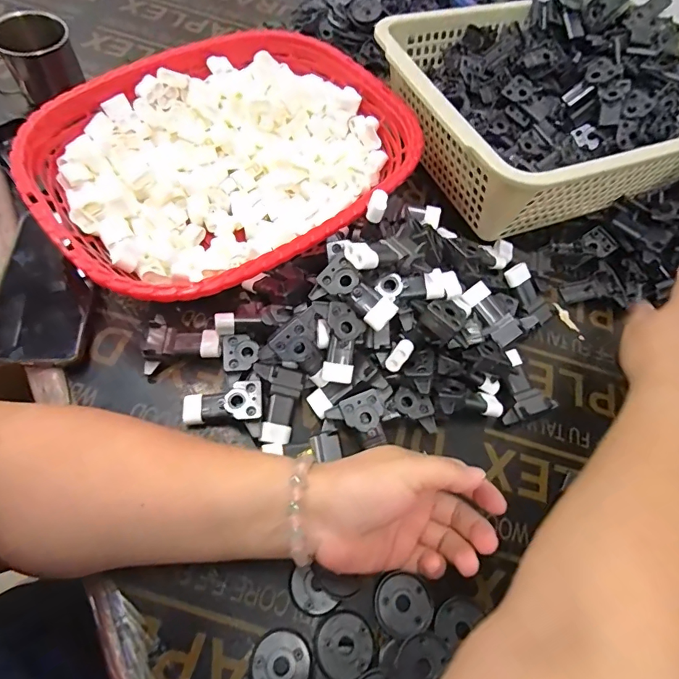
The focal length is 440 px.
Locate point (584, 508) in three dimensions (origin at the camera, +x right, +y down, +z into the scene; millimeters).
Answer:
(146, 101, 260)

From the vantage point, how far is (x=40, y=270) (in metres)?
0.404

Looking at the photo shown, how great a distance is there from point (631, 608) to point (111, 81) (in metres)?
0.560

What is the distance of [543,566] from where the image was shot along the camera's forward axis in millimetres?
246

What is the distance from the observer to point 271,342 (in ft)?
1.152

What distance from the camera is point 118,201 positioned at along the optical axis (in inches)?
15.50

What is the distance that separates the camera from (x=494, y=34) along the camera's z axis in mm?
536

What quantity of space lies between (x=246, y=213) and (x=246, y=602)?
351 mm

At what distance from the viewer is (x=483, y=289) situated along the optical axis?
41.3 centimetres

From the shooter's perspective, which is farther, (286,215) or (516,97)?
(516,97)

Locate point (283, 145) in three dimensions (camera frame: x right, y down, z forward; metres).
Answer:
(-0.060, -0.210, 0.472)

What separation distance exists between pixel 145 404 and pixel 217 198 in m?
0.221

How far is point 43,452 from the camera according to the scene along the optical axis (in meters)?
0.280

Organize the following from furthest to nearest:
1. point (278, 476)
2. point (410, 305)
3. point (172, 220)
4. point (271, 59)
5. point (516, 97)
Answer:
1. point (516, 97)
2. point (271, 59)
3. point (172, 220)
4. point (410, 305)
5. point (278, 476)

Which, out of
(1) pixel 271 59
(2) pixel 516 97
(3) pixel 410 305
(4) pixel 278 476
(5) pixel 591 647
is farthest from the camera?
(2) pixel 516 97

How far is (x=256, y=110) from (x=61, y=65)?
26.7cm

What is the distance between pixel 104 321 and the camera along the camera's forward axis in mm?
403

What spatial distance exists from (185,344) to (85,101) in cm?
25.2

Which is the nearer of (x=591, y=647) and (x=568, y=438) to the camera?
(x=591, y=647)

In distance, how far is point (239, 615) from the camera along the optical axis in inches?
12.40

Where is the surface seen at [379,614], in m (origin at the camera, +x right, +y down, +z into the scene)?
(0.029, 0.202, 0.320)

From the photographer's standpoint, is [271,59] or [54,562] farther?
[271,59]

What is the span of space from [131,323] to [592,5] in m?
0.649
